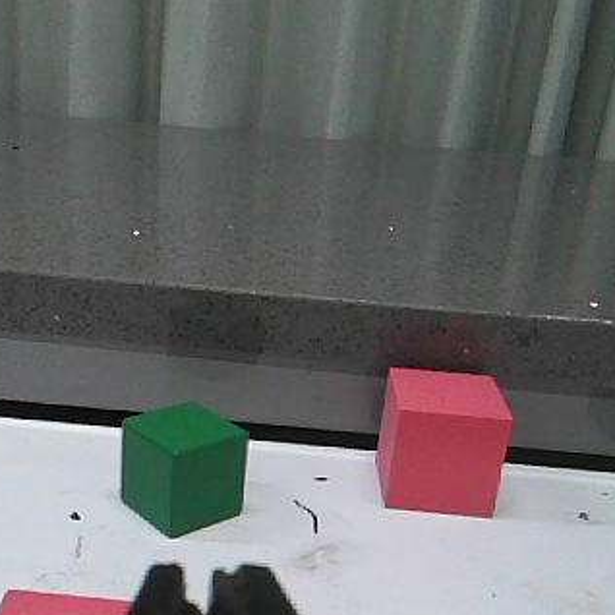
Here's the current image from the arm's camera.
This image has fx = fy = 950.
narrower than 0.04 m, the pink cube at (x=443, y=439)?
No.

